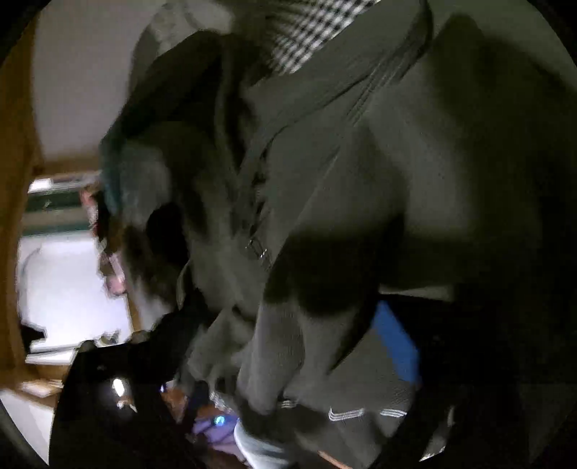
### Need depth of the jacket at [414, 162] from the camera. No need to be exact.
~8 cm

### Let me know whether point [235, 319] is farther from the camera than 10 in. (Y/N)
N

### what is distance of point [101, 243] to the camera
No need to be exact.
~90 cm

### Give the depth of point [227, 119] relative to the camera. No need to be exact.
~17 cm

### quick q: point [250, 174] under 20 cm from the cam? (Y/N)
Y

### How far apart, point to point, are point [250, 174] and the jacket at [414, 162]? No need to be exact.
~12 cm

